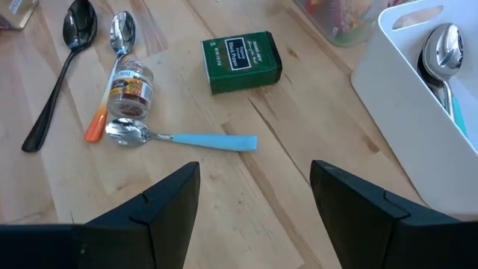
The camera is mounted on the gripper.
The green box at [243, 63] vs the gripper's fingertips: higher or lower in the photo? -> The green box at [243, 63] is higher in the photo.
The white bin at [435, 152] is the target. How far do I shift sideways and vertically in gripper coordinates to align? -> To center the white bin at [435, 152] on the tool axis, the gripper moves 15.0 cm to the right and 2.8 cm down.
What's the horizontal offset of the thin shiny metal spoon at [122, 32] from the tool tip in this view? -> 15.3 cm to the left, roughly.
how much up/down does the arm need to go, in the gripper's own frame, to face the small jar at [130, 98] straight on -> Move 0.5 cm up.
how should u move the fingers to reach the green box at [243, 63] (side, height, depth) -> 0.6 cm to the left, 3.5 cm up and 17.5 cm forward in the hand's frame.
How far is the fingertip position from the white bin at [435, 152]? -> roughly 17.4 cm
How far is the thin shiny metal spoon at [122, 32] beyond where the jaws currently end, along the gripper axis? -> 22.4 cm forward.
